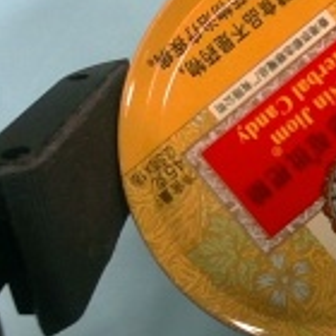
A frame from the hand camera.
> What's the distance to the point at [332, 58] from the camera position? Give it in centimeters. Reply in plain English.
The point at [332, 58] sits 7.4 cm from the camera.
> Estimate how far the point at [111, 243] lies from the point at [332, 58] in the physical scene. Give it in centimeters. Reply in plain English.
As the crow flies, the point at [332, 58] to the point at [111, 243] is 4.7 cm.
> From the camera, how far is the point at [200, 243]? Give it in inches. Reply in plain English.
The camera is separated from the point at [200, 243] by 3.1 in.
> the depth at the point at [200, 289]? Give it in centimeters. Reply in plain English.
The distance between the lens and the point at [200, 289] is 8.0 cm.
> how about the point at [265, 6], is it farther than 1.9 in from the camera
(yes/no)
Yes.
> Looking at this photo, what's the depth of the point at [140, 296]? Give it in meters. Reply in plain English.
The depth of the point at [140, 296] is 0.147 m.
